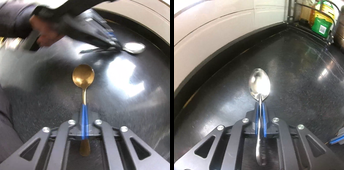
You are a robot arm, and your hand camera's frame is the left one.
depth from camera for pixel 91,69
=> 6.0 inches
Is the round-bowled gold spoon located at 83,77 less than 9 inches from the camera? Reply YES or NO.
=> YES
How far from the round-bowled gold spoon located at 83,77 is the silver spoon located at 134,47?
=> 6.0 inches
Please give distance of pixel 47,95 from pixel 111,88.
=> 4.8 inches
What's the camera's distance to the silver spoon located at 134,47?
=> 6.5 inches
